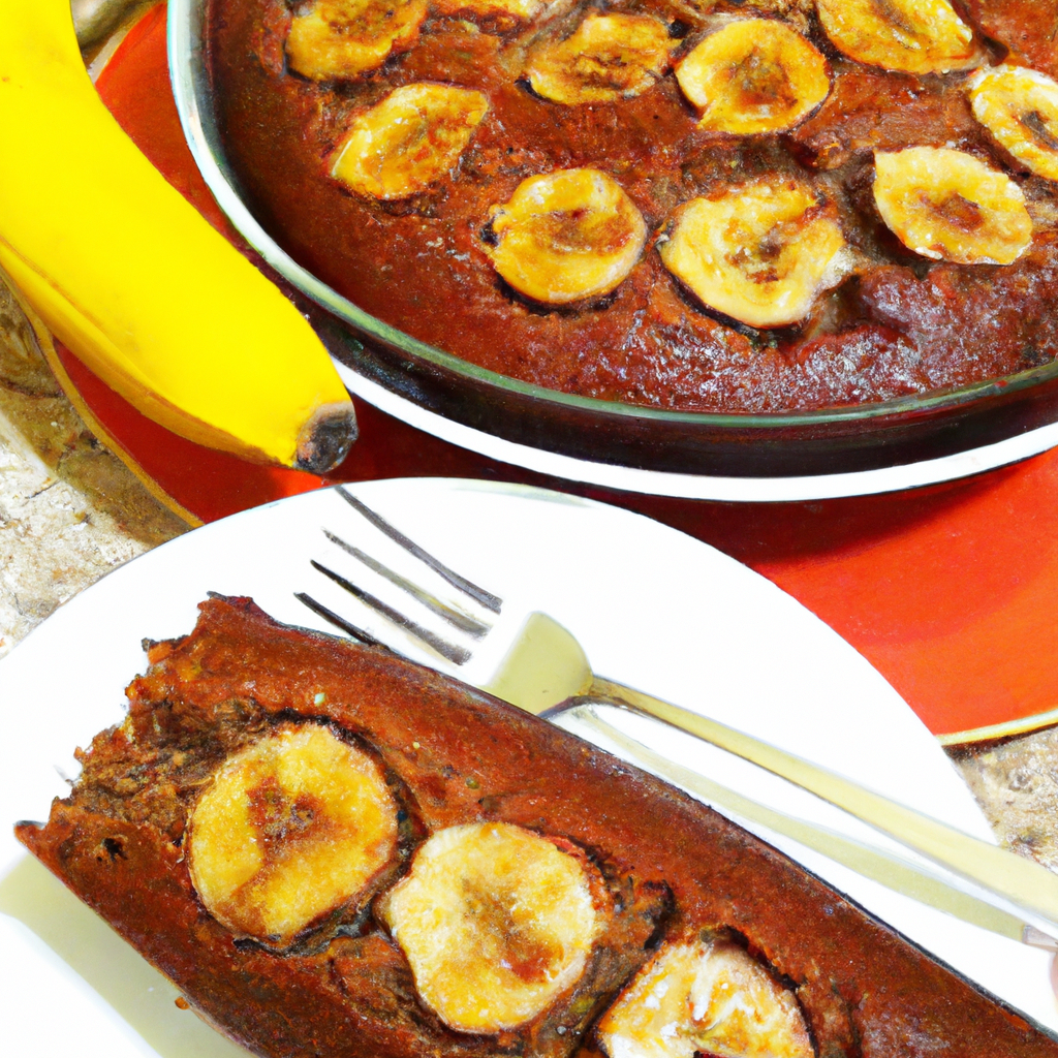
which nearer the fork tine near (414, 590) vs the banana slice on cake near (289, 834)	banana slice on cake
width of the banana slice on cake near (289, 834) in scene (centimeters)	3.2
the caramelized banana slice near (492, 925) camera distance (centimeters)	20.1
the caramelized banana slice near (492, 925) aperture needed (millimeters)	30
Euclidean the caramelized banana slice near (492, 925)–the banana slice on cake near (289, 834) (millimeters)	32
